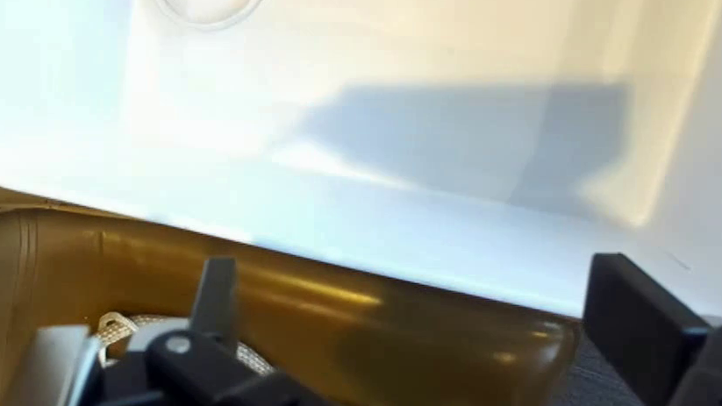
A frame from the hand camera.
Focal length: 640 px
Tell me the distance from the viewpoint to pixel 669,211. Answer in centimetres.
40.8
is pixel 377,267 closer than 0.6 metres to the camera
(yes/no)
Yes
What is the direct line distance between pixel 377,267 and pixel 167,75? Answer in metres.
0.230
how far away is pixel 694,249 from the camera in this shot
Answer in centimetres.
37.6
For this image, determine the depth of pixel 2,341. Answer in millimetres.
458
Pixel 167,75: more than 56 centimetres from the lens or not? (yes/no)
No
